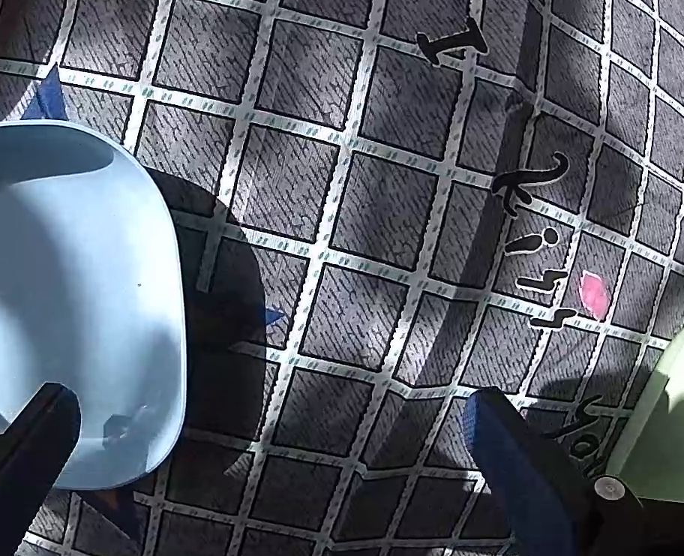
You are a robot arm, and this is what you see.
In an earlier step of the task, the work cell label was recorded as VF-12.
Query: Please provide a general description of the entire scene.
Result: A dark grey cloth with a pale grid pattern, printed lettering and a pink lip-like mark fills most of the view. A light blue dish-like object lies at the left, and part of a pale green object is visible at the lower right. Two dark gripper fingers extend into the view from the bottom.
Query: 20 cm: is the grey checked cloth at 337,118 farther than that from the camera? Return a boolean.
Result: false
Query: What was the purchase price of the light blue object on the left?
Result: The price of the light blue object cannot be determined from the photograph.
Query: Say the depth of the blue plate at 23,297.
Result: 14.4 cm
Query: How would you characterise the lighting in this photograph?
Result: Uneven, with bright patches and strong shadows.
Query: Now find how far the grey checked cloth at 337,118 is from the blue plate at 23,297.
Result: 13.4 cm
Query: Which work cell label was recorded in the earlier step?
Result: The recorded work cell label was VF-12.
